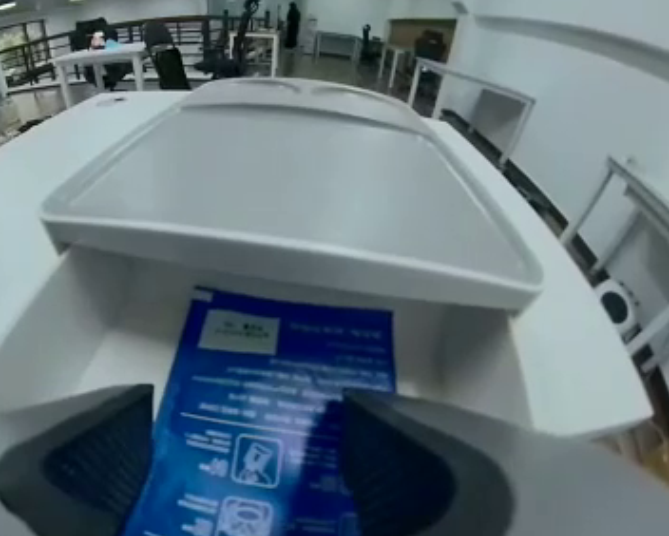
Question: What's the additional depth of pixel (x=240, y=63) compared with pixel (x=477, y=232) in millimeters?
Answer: 2315mm

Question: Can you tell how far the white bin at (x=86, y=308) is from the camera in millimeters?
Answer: 87mm

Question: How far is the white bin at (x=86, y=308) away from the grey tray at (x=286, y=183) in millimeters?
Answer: 98mm

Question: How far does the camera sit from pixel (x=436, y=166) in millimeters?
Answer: 156mm

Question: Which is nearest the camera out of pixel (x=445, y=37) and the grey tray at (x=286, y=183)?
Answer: the grey tray at (x=286, y=183)

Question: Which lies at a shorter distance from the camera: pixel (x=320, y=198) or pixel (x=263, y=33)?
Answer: pixel (x=320, y=198)

